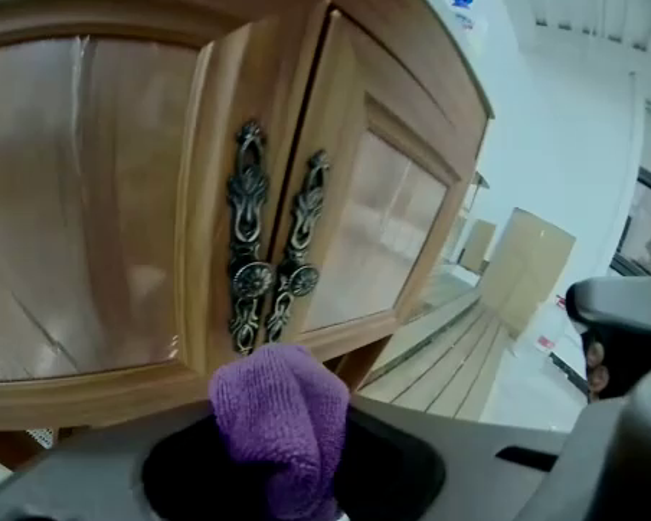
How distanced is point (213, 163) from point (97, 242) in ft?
0.22

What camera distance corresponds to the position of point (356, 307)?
24.3 cm

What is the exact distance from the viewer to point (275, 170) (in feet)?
0.35

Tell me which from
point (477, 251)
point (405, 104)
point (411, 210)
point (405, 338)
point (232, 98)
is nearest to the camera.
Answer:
point (232, 98)

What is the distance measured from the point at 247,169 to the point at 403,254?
21.1cm

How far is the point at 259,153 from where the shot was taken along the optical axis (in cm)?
9.5

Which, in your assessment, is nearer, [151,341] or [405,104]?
[151,341]

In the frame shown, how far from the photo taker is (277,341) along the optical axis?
16.7 cm

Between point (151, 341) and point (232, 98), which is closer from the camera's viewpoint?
point (232, 98)

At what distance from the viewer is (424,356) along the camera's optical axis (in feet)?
2.67

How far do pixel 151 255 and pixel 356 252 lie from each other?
15.6 cm

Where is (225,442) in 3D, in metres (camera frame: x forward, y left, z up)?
(0.058, 0.034, -0.066)

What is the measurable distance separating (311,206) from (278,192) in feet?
0.08

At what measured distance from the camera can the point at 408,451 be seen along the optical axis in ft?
0.16

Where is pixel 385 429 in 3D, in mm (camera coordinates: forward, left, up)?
(60, -22, -55)

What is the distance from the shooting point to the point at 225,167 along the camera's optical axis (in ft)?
0.30

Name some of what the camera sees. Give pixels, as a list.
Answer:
- wooden cabinet doors (43, 220)
- purple knitted cloth (280, 423)

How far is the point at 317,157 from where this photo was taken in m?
0.12
